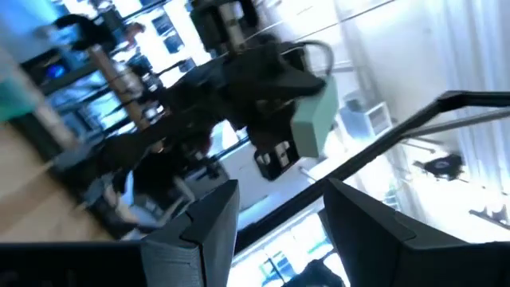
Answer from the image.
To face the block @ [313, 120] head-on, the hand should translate 1.1 inches right and 0.5 inches up.
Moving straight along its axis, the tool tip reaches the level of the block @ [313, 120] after 3.0 inches.
